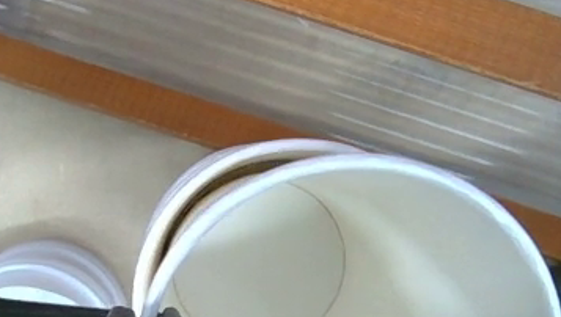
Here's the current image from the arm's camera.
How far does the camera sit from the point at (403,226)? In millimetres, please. 178 millimetres.
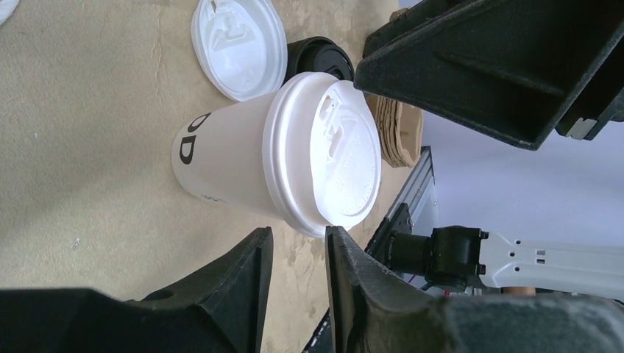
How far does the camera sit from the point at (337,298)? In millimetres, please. 95 millimetres.
